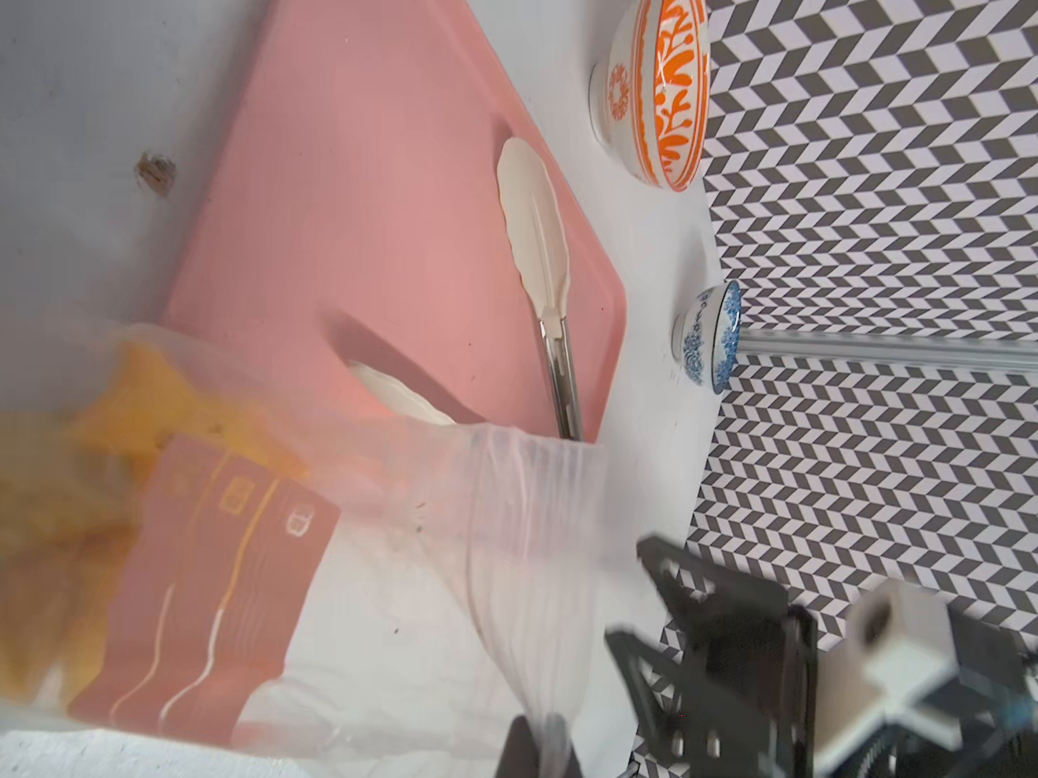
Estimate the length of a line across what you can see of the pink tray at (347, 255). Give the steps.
Actual span ≈ 19.3 cm
Edge pixels: (366, 415), (493, 51)
Span in the image = √((493 - 366)² + (415 - 51)²) = 386 px
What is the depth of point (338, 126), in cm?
19.4
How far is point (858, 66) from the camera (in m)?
0.419
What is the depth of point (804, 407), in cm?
80.3
